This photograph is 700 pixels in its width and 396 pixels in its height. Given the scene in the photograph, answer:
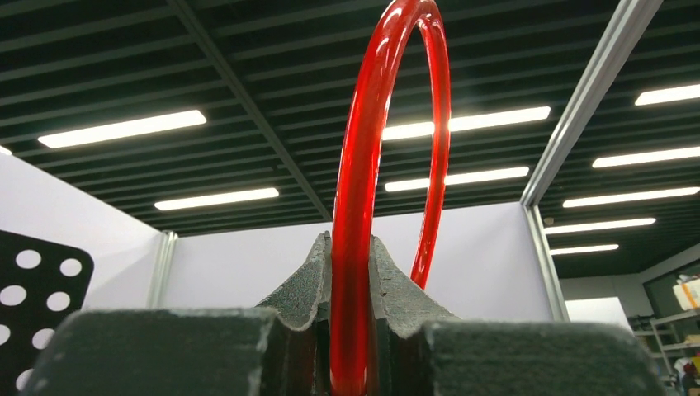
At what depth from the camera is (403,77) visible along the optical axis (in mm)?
2116

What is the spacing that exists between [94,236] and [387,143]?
209.0 centimetres

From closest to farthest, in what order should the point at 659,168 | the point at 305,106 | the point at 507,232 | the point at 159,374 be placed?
the point at 159,374
the point at 507,232
the point at 305,106
the point at 659,168

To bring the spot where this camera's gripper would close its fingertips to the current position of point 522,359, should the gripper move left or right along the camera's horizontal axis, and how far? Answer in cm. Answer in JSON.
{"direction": "right", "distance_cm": 1.7}

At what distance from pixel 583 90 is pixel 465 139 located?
85.27 inches

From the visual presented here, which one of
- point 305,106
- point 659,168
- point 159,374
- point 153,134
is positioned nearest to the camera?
point 159,374

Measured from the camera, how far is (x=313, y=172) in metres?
2.859

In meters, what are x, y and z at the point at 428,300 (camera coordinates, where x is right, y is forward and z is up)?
(0.018, 0.087, -0.024)

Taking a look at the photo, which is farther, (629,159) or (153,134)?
(629,159)

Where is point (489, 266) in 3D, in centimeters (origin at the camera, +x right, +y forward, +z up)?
(32.1, 85.8, -15.6)

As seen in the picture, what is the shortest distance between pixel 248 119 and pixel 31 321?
2.014 m

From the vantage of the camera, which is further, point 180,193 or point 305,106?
point 180,193

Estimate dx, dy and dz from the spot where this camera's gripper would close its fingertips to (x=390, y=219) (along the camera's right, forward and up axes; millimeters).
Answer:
(91, 815, -32)

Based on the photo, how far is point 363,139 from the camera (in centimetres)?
11.5

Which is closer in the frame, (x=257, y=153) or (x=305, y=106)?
(x=305, y=106)

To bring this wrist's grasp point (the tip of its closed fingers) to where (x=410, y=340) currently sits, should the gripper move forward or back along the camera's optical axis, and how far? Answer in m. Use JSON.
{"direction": "back", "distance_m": 0.105}

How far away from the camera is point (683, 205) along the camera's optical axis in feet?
12.217

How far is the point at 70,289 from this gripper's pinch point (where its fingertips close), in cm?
46.9

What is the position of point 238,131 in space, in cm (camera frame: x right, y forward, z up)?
(-79.4, 240.7, 47.2)

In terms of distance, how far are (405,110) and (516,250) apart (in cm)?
165.9

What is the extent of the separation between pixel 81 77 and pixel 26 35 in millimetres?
283

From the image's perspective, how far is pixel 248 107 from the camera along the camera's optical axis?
2055 mm

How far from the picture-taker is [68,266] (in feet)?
1.463

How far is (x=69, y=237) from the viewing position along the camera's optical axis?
768 millimetres

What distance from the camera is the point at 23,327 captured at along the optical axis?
39.6cm

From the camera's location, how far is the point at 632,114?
2.454 m

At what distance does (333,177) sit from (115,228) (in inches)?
82.61
